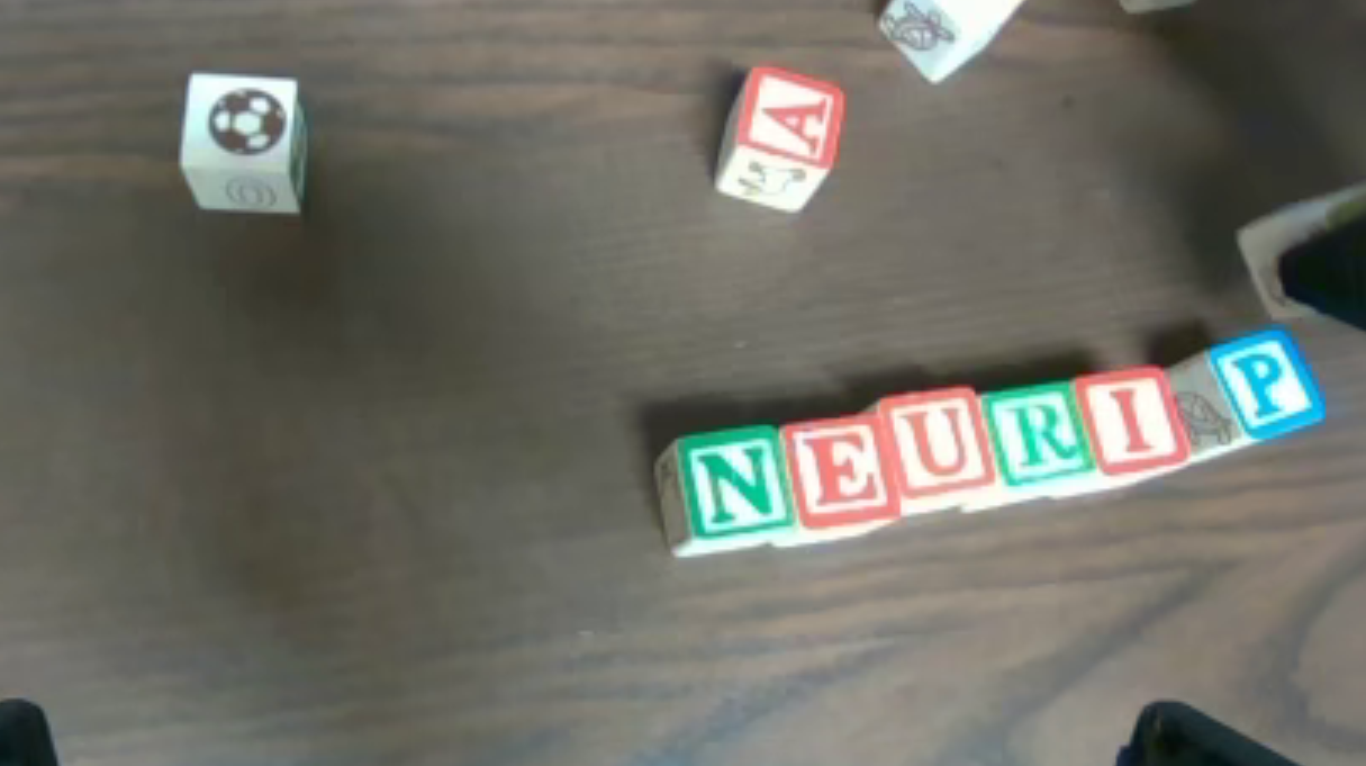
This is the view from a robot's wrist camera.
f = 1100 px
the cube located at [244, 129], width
approximately 1.3 inches
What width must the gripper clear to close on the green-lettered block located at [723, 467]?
approximately 1.3 inches
